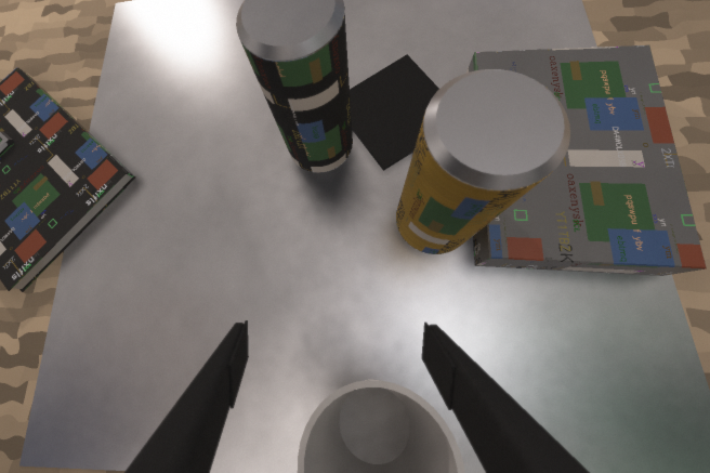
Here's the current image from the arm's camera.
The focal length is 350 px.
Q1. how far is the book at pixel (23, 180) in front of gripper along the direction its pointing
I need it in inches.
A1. 7.5 in.

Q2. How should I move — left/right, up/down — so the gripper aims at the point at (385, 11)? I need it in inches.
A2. Right 2.4 in / up 7.7 in.

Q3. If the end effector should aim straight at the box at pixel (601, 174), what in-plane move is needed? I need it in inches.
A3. Right 6.8 in / up 2.1 in.

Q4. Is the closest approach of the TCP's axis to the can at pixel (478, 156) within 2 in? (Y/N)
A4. N.

